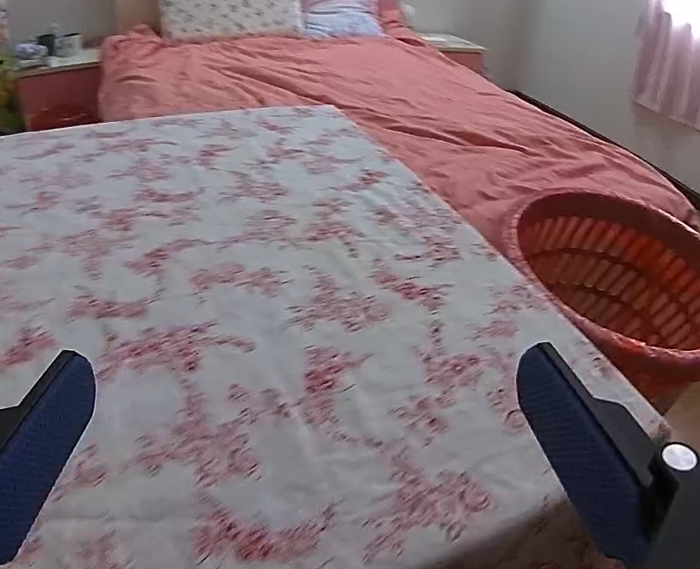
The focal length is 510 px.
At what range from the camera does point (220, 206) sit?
42.8 centimetres

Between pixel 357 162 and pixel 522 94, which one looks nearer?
pixel 357 162

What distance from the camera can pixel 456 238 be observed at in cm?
42.3

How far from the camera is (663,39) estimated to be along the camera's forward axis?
2.096 metres

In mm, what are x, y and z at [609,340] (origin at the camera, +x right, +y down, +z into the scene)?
(191, 47, 344)

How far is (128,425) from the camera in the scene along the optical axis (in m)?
0.243

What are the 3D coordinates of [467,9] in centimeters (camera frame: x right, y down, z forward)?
(75.9, -166.1, 277.5)

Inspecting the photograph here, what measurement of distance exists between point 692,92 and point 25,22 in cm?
334.4

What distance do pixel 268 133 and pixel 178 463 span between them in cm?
43.0

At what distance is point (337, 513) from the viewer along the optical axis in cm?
22.2

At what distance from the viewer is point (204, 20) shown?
77.41 inches

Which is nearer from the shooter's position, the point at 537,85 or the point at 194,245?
the point at 194,245

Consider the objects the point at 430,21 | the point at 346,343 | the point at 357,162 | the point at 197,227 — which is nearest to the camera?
the point at 346,343

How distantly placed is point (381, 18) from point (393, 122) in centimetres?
137.1

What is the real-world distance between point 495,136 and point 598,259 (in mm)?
866

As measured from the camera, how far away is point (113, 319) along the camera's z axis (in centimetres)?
30.3

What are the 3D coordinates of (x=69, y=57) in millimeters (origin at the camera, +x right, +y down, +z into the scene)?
(-1255, -984, 1875)

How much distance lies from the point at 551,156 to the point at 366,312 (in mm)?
1126

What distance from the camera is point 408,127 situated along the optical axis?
1.358 meters

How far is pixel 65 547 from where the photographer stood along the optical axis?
181 mm

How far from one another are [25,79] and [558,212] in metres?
2.162

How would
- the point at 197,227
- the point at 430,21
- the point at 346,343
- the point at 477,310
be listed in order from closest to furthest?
the point at 346,343, the point at 477,310, the point at 197,227, the point at 430,21

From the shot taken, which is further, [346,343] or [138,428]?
[346,343]
